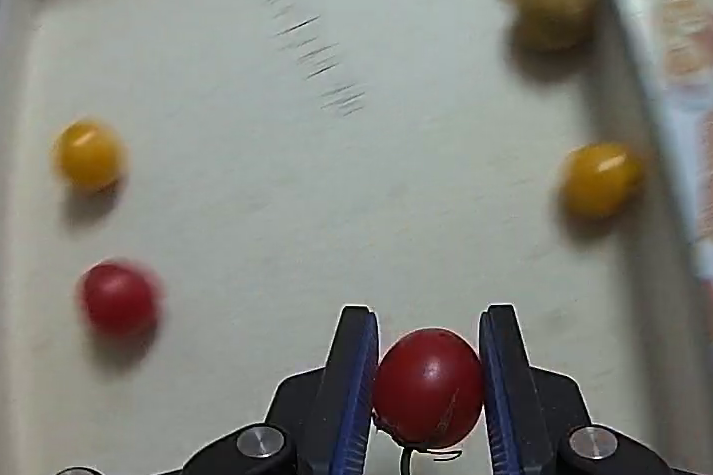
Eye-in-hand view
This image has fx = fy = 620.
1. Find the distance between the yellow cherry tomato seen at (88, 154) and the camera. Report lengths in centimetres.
Roughly 16.3 cm.
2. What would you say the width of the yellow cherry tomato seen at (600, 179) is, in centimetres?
Roughly 2.6 cm.
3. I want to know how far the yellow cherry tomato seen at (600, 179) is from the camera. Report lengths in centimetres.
Roughly 17.4 cm.
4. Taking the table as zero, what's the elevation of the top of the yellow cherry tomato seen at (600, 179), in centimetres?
Roughly 2.1 cm.
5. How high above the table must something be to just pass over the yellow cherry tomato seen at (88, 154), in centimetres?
Roughly 2.9 cm.
